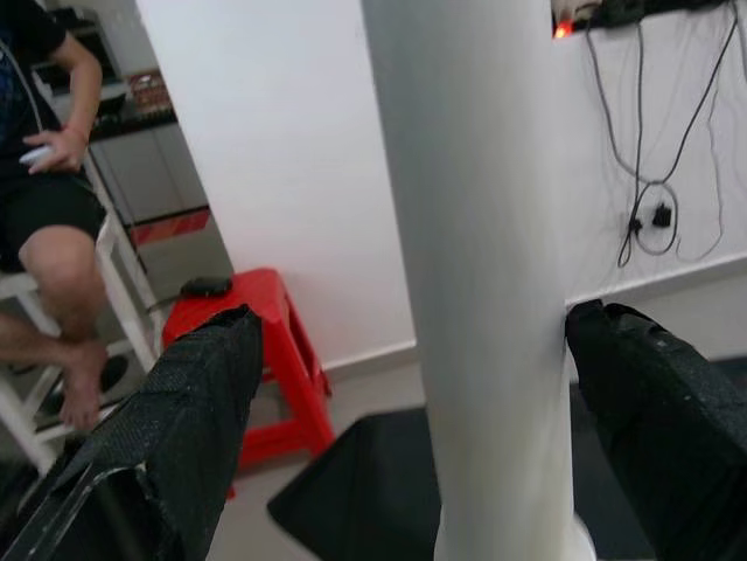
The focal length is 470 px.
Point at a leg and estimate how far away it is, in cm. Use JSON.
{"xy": [477, 235], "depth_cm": 8.7}
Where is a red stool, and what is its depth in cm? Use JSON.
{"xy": [278, 313], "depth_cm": 96.6}
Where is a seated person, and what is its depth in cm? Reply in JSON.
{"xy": [46, 222], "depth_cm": 98.1}
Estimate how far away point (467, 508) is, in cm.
10.9
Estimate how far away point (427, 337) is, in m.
0.101
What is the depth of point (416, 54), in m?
0.078
